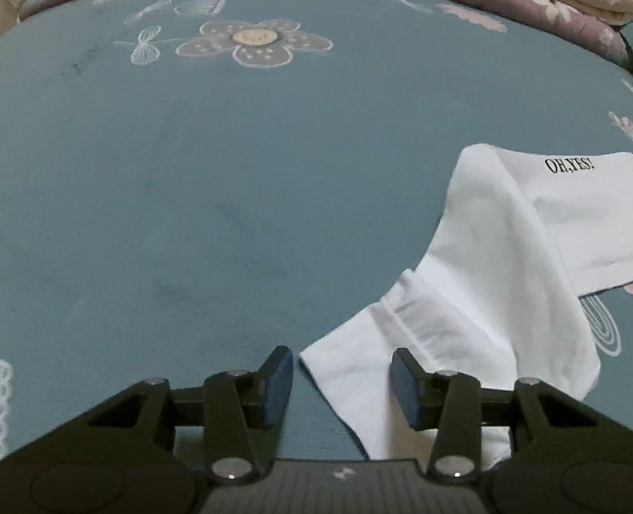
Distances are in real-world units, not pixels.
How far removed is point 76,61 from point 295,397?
1.507 feet

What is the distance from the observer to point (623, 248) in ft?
0.709

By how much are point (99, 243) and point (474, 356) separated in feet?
0.638

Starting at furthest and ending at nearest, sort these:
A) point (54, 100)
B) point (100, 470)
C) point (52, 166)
point (54, 100)
point (52, 166)
point (100, 470)

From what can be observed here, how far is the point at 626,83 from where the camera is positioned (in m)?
0.540

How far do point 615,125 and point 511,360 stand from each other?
44.6cm

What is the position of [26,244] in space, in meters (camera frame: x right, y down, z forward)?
(-0.176, -0.009, 0.178)

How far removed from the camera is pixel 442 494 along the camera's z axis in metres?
0.050

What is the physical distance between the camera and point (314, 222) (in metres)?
0.202

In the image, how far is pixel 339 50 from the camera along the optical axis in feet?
1.198

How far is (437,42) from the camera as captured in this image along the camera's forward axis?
1.408 ft

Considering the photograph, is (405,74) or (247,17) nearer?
(405,74)

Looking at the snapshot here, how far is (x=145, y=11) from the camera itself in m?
0.465

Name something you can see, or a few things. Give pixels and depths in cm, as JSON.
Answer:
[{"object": "blue flowered bed sheet", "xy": [144, 203], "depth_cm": 20.3}, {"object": "white long-sleeved shirt", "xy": [500, 254], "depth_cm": 16.1}]

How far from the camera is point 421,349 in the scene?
15.0 cm

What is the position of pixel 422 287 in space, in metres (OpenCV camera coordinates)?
(0.047, 0.014, 0.163)

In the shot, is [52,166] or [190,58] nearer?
[52,166]

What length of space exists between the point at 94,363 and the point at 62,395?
0.075 ft
